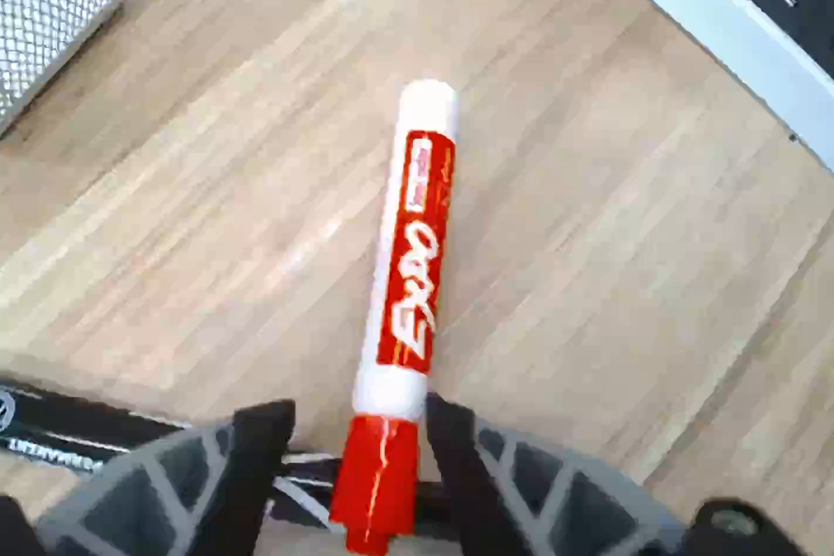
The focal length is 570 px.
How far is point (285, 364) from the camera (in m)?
0.154
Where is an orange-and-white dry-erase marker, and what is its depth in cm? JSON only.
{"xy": [373, 490], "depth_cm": 11.6}
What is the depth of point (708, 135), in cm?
17.8
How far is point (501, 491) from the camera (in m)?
0.084
